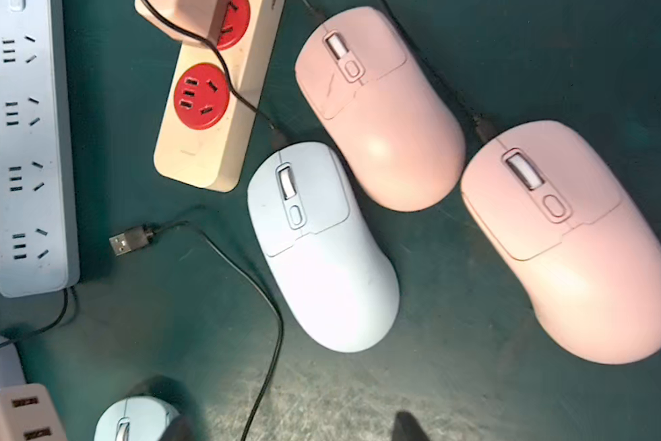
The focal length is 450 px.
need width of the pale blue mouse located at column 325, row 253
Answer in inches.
approx. 2.2in

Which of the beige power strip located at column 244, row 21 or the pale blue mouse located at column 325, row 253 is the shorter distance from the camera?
the pale blue mouse

